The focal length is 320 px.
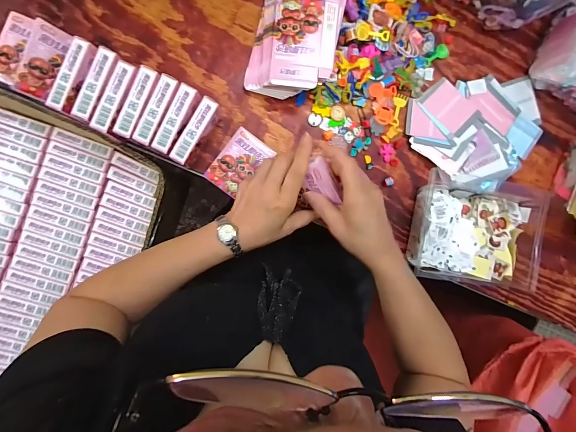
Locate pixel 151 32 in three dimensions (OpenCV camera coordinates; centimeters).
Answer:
(-19.8, -26.6, 45.9)

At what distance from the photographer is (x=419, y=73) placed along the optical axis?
51.8cm

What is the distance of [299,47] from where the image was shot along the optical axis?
1.424 feet

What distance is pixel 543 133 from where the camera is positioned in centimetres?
54.8

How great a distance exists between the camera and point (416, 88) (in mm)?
510

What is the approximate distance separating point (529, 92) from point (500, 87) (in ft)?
0.187

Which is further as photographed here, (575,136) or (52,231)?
(575,136)

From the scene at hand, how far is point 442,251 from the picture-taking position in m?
0.513

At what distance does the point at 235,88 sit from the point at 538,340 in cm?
60.8

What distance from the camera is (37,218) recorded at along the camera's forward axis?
49.7cm

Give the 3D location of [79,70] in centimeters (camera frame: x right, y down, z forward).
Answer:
(-25.6, -18.0, 39.0)

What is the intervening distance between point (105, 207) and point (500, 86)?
27.00 inches

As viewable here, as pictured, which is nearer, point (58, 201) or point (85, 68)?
point (85, 68)

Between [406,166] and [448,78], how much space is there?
16.1 centimetres

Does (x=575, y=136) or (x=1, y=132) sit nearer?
(x=1, y=132)

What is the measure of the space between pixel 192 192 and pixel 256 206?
0.745 metres

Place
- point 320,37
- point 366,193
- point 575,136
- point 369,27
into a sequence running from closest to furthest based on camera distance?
1. point 366,193
2. point 320,37
3. point 369,27
4. point 575,136

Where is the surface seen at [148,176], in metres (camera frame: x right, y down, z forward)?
(-0.228, -0.064, 0.518)

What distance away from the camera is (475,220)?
0.521 meters

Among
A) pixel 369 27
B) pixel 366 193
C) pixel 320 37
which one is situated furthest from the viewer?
pixel 369 27

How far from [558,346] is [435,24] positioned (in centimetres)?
54.0

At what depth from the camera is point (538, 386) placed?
1.532 ft

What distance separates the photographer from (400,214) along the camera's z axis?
1.706 ft
